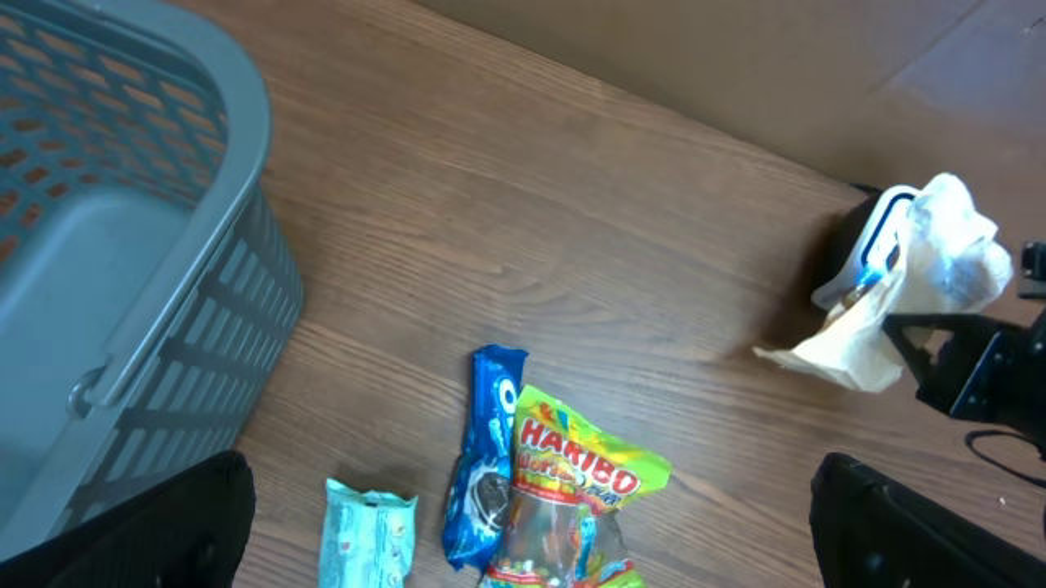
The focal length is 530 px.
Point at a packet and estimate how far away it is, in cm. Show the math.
Position in the image: (842, 347)
Opposite edges: (828, 382), (973, 202)
Apparent size = √((973 - 828)² + (382 - 202)²) = 231 px
Actual size ≈ 20.2 cm
Depth = focal length · actual size / apparent size = 530 · 20.2 / 231 = 46.3 cm
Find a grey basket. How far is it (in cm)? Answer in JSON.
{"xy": [113, 245], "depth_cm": 48.1}
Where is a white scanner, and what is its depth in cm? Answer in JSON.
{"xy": [878, 245], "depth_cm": 50.4}
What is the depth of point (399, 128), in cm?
55.9
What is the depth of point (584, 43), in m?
0.585
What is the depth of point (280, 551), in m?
0.440
